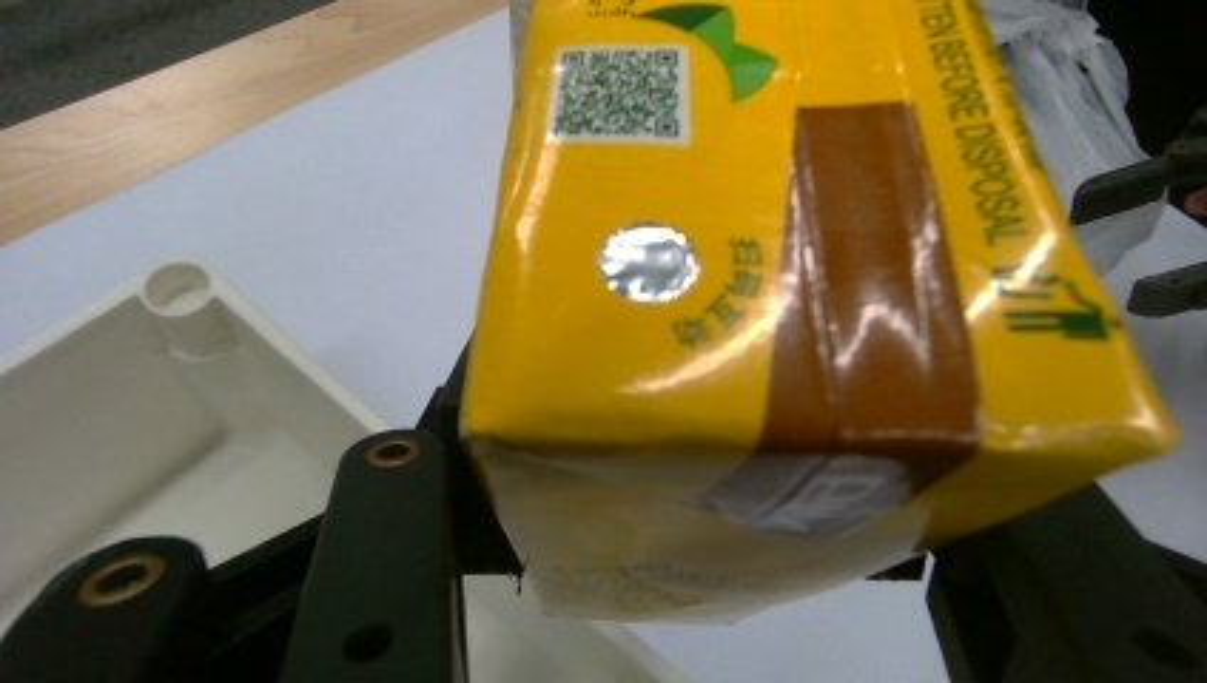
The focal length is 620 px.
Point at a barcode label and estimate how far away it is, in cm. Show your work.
Pixel: (622, 81)
Endpoints: (556, 95), (687, 95)
Span in the image = 687 - 556 = 131 px
Physical span ≈ 1.2 cm
Distance = focal length · physical span / span in the image = 620 · 1.2 / 131 = 5.7 cm
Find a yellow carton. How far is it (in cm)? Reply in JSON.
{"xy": [807, 371], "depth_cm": 4.7}
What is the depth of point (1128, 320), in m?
0.388
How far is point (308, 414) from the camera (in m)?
0.190
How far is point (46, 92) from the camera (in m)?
1.137
